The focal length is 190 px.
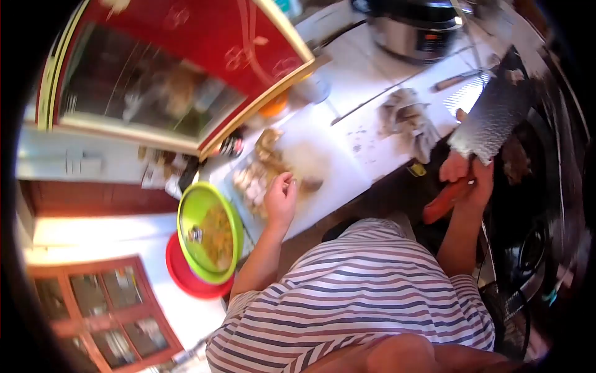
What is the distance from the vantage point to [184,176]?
685mm

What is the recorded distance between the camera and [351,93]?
1.713ft

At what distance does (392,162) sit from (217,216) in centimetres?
61.0

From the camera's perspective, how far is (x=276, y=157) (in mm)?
528

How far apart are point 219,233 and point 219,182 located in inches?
7.71

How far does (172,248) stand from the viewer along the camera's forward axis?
4.335 feet

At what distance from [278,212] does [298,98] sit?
34.3 cm

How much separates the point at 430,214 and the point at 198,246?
31.25 inches

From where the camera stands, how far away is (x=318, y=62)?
15.50 inches

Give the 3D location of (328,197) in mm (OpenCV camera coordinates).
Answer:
(54, 28, 507)

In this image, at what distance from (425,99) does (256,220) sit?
63.5cm

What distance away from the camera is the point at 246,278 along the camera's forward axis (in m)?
0.365

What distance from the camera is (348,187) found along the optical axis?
493mm

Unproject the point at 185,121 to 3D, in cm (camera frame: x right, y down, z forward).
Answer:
(-48.0, -25.7, 60.5)

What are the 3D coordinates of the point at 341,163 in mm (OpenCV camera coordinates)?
(90, -63, 502)

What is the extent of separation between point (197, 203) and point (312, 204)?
46.2 centimetres

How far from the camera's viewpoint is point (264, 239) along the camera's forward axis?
394mm

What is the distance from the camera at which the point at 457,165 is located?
7.65 inches
